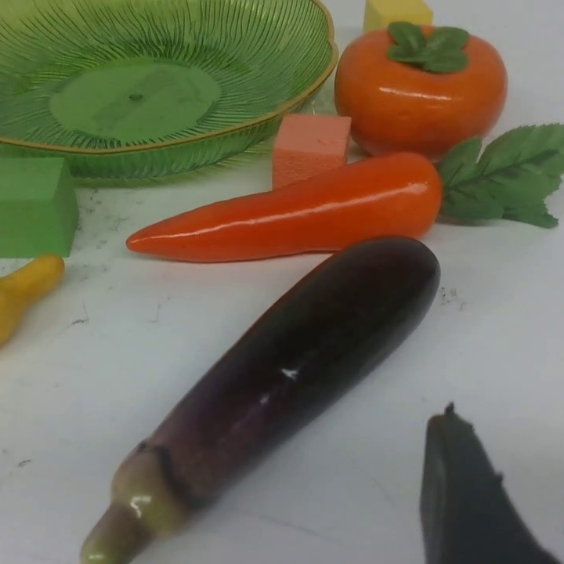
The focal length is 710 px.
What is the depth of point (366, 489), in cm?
24.5
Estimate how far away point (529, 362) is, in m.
0.286
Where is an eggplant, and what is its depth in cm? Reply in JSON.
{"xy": [297, 360], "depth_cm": 24.1}
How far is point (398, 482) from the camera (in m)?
0.247
